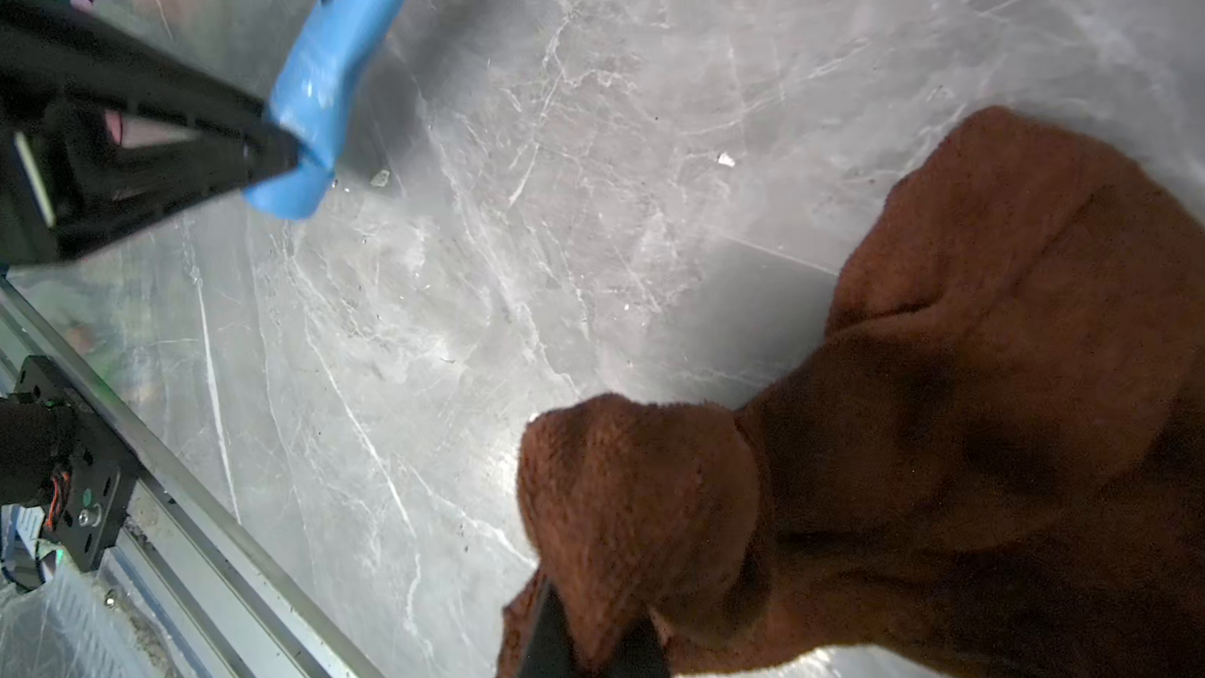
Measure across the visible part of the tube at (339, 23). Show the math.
Real size ≈ 2.8 cm
Edges: (312, 11), (381, 42)
Apparent size = √((381 − 312)² + (42 − 11)²) = 76 px
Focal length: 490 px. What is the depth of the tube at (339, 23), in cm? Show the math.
Distance from the camera = focal length × real size ÷ apparent size = 490 × 2.8 ÷ 76 = 18.1 cm
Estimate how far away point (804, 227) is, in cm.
16.0
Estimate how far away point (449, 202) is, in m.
0.233
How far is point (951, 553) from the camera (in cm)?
12.4
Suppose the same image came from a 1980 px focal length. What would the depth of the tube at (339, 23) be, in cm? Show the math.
Distance from the camera = focal length × real size ÷ apparent size = 1980 × 2.8 ÷ 76 = 72.9 cm
